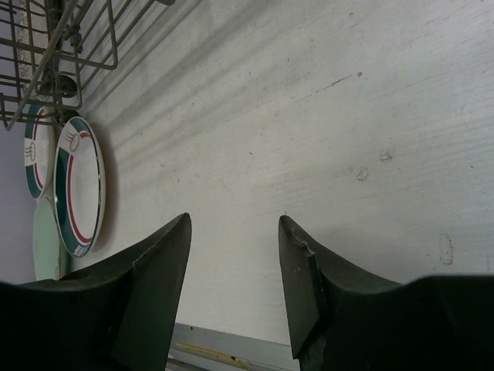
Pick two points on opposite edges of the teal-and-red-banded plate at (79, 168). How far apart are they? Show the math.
Real span ~ 19.6 cm
Opposite edges: (79, 117), (79, 256)
Apparent span = 256 - 117 = 139 px
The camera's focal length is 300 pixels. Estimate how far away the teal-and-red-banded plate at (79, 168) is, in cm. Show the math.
Distance = focal length * real span / apparent span = 300 * 19.6 / 139 = 42.3 cm
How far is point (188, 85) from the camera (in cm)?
27.2
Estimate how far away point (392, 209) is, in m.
0.15
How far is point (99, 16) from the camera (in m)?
0.39
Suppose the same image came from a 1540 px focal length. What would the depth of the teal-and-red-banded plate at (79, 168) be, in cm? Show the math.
Distance = focal length * real span / apparent span = 1540 * 19.6 / 139 = 217.2 cm
